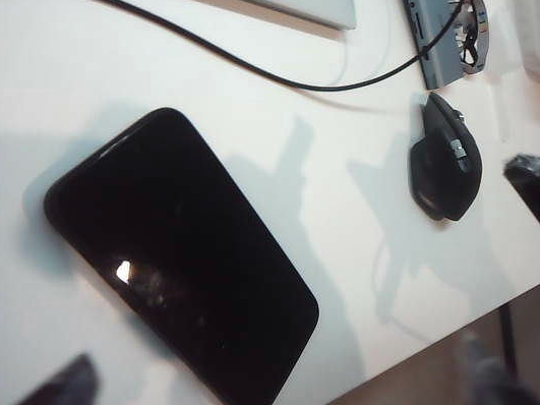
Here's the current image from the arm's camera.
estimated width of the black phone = 8.0 centimetres
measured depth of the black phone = 21.5 centimetres
